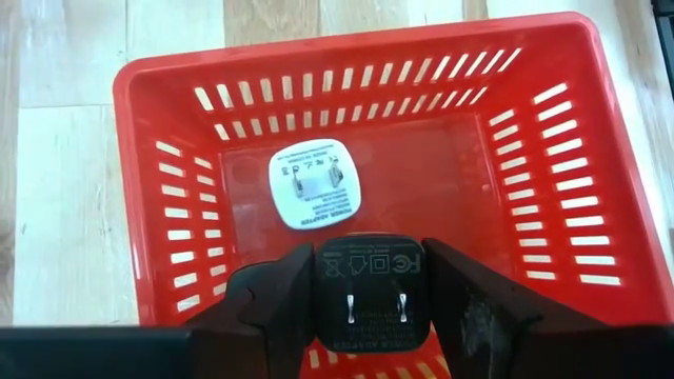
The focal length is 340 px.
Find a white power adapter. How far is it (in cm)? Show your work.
Pixel: (314, 190)
Opposite edges: (272, 196), (356, 171)
Apparent span = sqrt((356 - 272)**2 + (196 - 171)**2) = 88 px
Real span ~ 3.0 cm
Depth = focal length * real span / apparent span = 340 * 3.0 / 88 = 11.6 cm
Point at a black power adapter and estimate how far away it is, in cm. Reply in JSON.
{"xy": [371, 276], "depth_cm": 9.2}
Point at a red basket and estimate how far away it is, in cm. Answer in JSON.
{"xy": [528, 211], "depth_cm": 14.7}
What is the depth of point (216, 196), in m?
0.139
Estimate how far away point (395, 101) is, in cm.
14.1
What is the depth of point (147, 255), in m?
0.089
